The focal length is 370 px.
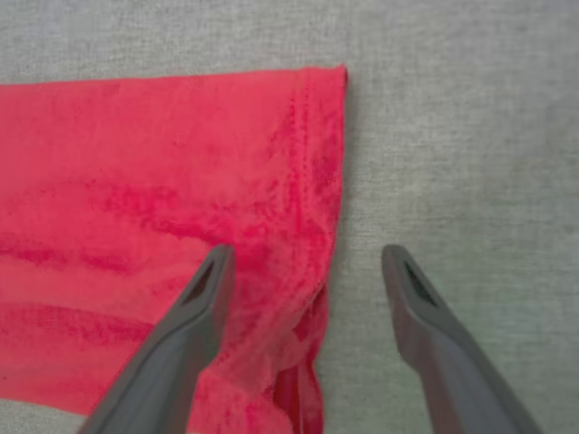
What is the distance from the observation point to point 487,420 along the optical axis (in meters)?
0.06

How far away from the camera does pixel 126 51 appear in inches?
6.50

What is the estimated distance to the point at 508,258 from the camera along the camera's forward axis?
4.74 inches

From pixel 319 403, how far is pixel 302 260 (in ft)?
0.17

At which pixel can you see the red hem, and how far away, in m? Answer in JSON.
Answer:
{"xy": [317, 192], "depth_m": 0.125}

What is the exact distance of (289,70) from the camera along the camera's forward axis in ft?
0.43

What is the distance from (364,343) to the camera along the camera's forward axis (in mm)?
130

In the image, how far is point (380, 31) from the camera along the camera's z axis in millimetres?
139

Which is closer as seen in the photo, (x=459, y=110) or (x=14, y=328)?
(x=459, y=110)

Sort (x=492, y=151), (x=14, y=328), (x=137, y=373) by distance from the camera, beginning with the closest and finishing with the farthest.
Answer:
(x=137, y=373) < (x=492, y=151) < (x=14, y=328)

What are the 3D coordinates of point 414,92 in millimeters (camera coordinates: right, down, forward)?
(45, -45, 133)

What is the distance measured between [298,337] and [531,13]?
14.1 centimetres

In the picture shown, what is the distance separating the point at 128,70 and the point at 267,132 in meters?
0.08

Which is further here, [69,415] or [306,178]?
[69,415]

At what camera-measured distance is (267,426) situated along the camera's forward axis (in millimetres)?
132

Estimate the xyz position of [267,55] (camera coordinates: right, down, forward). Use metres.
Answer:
(-0.008, -0.063, 0.148)

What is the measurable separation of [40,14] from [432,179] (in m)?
0.20

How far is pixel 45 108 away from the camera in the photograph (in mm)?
154
